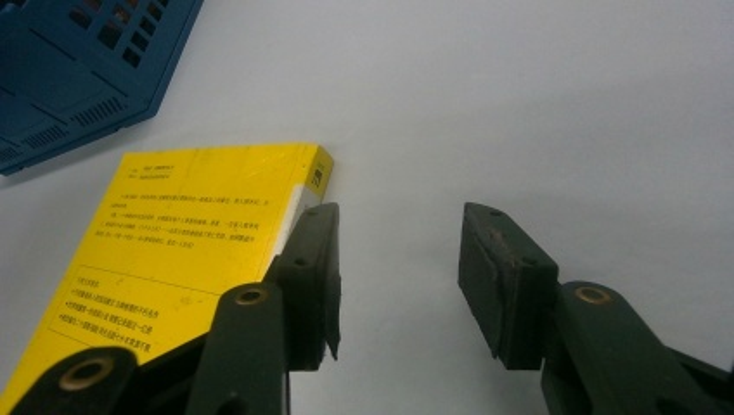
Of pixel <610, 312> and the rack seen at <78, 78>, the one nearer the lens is pixel <610, 312>.
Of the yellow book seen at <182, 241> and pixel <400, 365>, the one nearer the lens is pixel <400, 365>.
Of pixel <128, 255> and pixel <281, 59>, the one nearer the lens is pixel <128, 255>.
